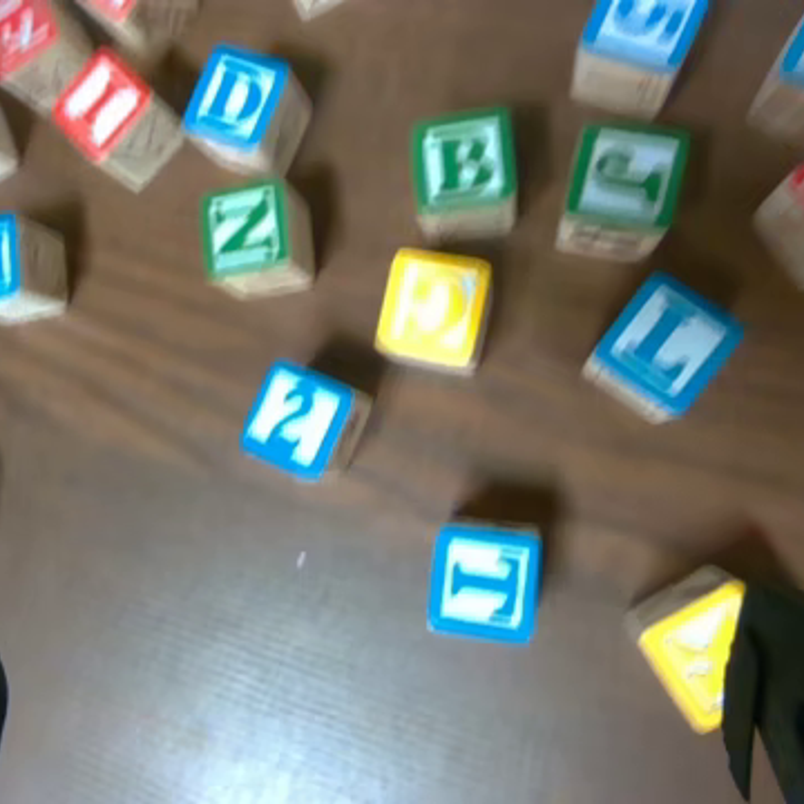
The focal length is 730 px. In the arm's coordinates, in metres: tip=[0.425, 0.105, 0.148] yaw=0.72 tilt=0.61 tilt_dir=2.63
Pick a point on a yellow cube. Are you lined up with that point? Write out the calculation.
Yellow cube: at (436, 289)
Going straight down, the gripper lands at: (437, 574)
Gap right in the image ≈ 0.002 m
Gap up in the image ≈ 0.085 m
Image right, in the arm's axes = (cos(yaw), sin(yaw)) = (cos(0.72), sin(0.72)) = (0.752, 0.659)
Image up, in the arm's axes = (-sin(yaw), cos(yaw)) = (-0.659, 0.752)
Move = gap right * image right + gap up * image up = 0.002 * (0.752, 0.659) + 0.085 * (-0.659, 0.752) = (-0.055, 0.065) m
New position = tip + move = (0.425, 0.105) + (-0.055, 0.065) = (0.370, 0.170) m
Length of the move = sqrt((-0.055)^2 + 0.065^2) = 0.085 m
Lined up (within 0.02 m)? 0.085 >= 0.02, so no
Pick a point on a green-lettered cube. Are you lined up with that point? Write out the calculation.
Green-lettered cube: at (621, 204)
Going straight down, the gripper lands at: (437, 574)
Gap right in the image ≈ 0.055 m
Gap up in the image ≈ 0.107 m
Image right, in the arm's axes = (cos(yaw), sin(yaw)) = (cos(0.72), sin(0.72)) = (0.752, 0.659)
Image up, in the arm's axes = (-sin(yaw), cos(yaw)) = (-0.659, 0.752)
Move = gap right * image right + gap up * image up = 0.055 * (0.752, 0.659) + 0.107 * (-0.659, 0.752) = (-0.029, 0.117) m
New position = tip + move = (0.425, 0.105) + (-0.029, 0.117) = (0.396, 0.222) m
Length of the move = sqrt((-0.029)^2 + 0.117^2) = 0.121 m
Lined up (within 0.02 m)? 0.121 >= 0.02, so no
